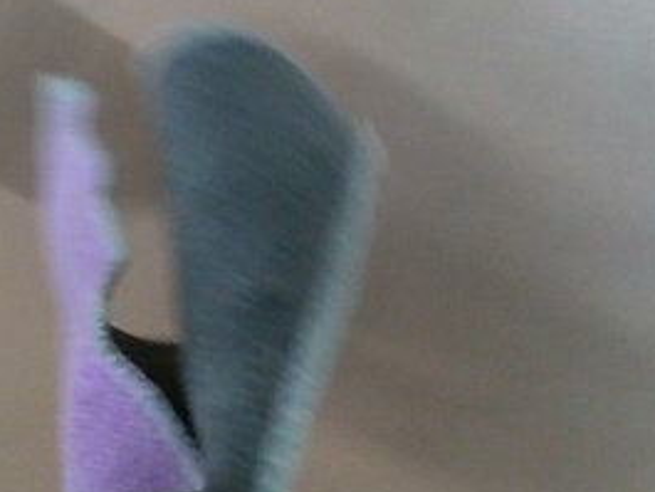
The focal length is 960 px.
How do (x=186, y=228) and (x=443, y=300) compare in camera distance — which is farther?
(x=443, y=300)

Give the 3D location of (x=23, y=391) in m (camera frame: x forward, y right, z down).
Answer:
(0.493, -0.162, 0.078)

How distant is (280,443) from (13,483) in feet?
1.345

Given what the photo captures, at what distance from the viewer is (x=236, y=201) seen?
0.186 meters

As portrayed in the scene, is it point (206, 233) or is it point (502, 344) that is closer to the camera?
point (206, 233)

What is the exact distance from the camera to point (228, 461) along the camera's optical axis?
15.8 centimetres

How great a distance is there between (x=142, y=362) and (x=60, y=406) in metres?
0.315

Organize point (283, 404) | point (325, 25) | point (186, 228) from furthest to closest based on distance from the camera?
point (325, 25)
point (186, 228)
point (283, 404)

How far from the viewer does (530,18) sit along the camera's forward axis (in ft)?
1.424

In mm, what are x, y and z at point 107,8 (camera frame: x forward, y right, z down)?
(406, -96, -103)

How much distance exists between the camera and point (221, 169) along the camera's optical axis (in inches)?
7.49

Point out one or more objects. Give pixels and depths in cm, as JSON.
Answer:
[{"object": "towel", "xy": [198, 307], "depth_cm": 17.6}]

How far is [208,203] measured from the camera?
0.187 m

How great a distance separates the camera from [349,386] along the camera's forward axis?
51.6 centimetres

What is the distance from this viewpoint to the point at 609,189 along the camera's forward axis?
480 mm

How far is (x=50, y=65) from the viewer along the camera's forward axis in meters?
0.414

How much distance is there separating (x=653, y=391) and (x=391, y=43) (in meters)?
0.249

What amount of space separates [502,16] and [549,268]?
0.134 m
